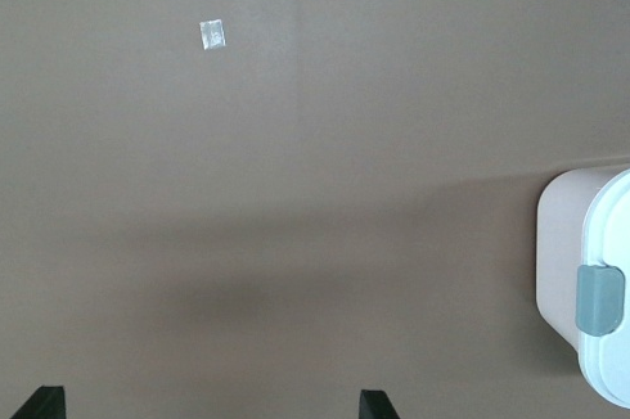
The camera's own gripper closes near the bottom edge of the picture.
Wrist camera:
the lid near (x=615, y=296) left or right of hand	Right.
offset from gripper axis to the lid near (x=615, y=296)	0.345 m to the right, then 0.038 m down.
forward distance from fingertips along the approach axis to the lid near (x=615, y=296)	0.281 m.
